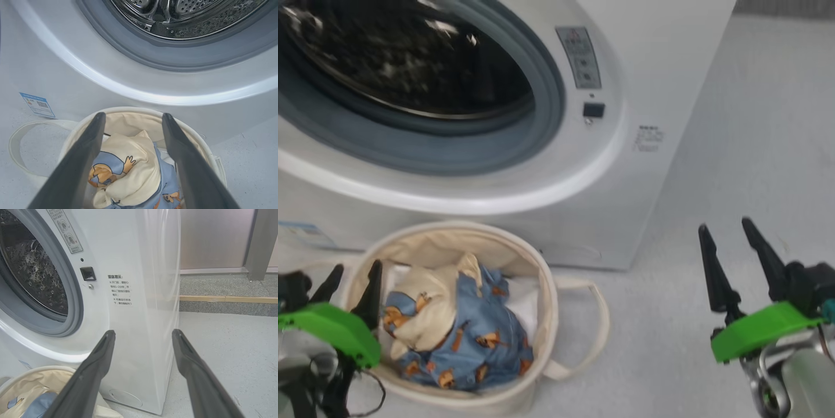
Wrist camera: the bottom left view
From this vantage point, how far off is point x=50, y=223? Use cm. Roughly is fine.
21 centimeters
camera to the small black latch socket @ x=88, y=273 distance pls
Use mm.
239 millimeters
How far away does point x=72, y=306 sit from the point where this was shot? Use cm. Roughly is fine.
30 centimeters
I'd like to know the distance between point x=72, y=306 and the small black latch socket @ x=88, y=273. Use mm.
95 millimeters
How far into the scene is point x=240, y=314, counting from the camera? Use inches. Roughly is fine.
33 inches
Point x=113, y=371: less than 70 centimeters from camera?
Yes
